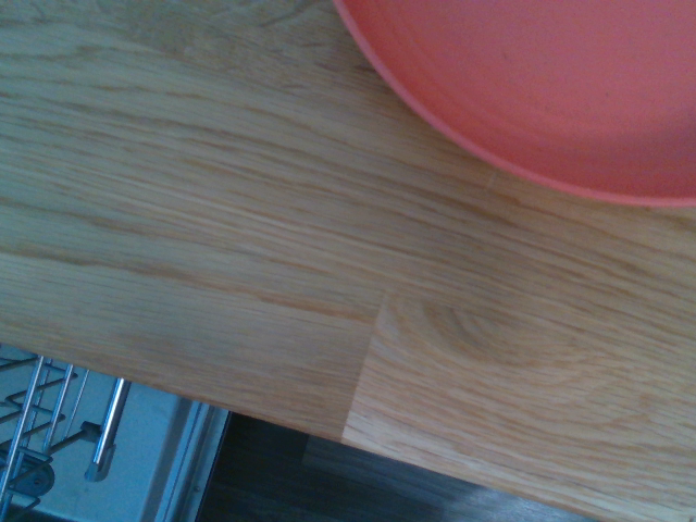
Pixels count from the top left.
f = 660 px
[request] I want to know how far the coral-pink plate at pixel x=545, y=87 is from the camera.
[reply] 21.1 cm, roughly.
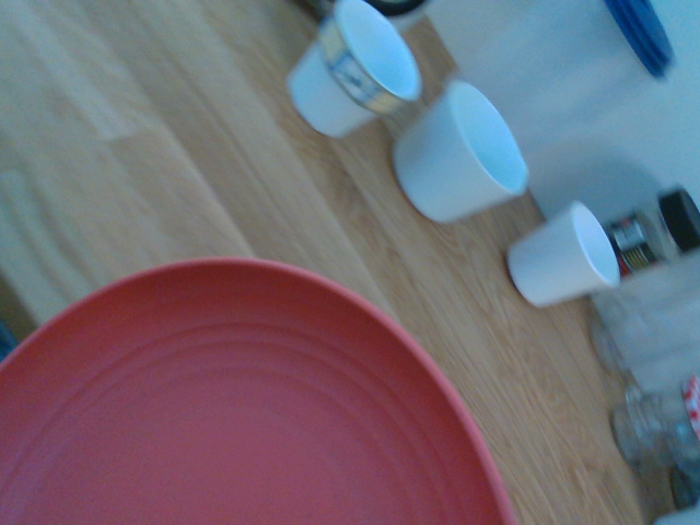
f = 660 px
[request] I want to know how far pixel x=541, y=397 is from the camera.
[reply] 62.2 cm, roughly.
